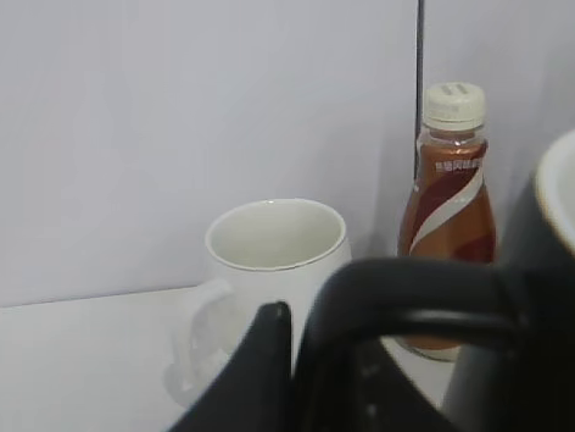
Which is nearer to the camera, would you say: the white mug located at column 266, row 269 or the surface at column 518, row 262? Format: JSON
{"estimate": "surface at column 518, row 262"}

What is the distance between the surface at column 176, row 256 and the white mug located at column 266, row 269, measured point to point (inches)? Format: JSON
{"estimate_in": 6}

Work out how far the surface at column 205, row 160 is from the camera's viewpoint. Use inches. Format: JSON
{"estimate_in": 16}

The surface at column 350, row 147 closer than 40 inches to the lens? Format: JSON
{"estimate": true}

I want the depth gap: how far behind the surface at column 545, row 209 is the surface at column 195, row 104 (inches)? Format: JSON
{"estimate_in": 12}

Please determine whether the surface at column 211, row 0 is closer to the camera than the surface at column 176, row 256. Format: JSON
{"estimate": true}

Next, the distance between the surface at column 545, row 209 and the surface at column 350, row 147. Use inches. Format: JSON
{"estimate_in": 13}

Please compute the straight-line distance between the surface at column 518, row 262 and the surface at column 195, row 104. Use inches. Format: JSON
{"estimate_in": 13}

